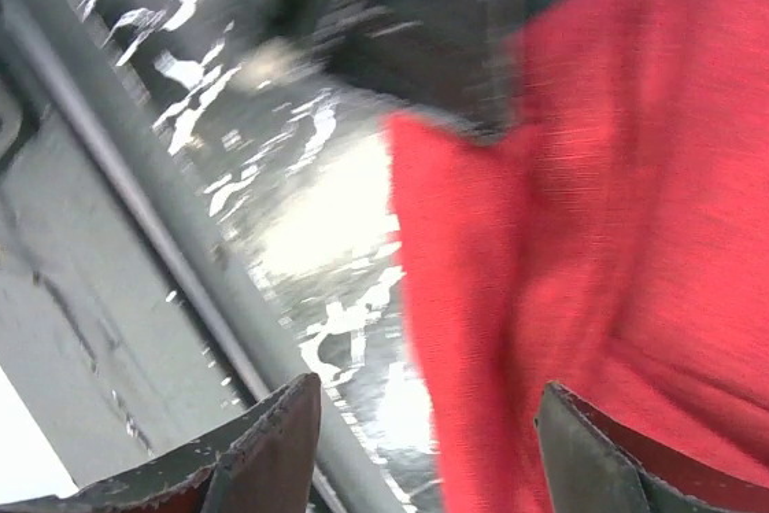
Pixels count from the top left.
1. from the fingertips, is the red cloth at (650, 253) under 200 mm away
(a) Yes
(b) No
(a) Yes
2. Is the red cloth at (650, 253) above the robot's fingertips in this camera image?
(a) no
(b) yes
(b) yes
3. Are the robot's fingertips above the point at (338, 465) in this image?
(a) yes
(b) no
(a) yes
